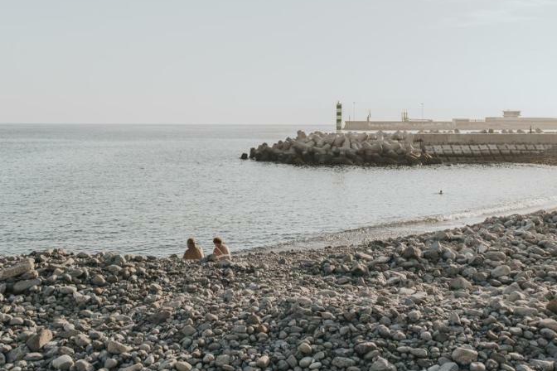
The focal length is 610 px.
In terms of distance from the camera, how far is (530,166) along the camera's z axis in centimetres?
5547

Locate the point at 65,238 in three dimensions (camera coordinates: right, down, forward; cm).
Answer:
(-739, 184, 2099)

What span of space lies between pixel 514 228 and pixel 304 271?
19.1 feet

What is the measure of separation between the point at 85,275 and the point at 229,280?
8.54 feet

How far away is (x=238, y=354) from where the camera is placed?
750 cm

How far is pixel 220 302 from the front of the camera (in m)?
9.65

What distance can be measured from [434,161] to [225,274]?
167 feet

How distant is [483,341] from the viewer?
24.5 feet

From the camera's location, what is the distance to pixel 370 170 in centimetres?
5167

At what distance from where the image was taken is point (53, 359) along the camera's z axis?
7453mm

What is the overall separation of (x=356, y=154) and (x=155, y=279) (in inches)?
1926

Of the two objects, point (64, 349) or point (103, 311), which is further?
point (103, 311)

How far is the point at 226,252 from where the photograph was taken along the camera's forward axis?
1437 centimetres

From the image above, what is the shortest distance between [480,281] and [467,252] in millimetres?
1279

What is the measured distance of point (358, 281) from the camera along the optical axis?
1119 centimetres

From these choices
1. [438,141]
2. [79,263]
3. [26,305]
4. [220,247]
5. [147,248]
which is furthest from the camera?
[438,141]

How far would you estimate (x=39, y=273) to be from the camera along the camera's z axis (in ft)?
34.7

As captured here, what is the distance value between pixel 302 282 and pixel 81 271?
156 inches

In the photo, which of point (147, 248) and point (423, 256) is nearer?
point (423, 256)

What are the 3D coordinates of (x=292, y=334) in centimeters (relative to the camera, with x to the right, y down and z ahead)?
(16, 190, 799)

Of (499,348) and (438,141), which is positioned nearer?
(499,348)

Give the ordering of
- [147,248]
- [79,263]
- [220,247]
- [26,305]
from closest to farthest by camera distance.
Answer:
[26,305]
[79,263]
[220,247]
[147,248]

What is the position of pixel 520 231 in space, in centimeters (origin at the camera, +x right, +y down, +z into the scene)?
(557, 103, 1442)
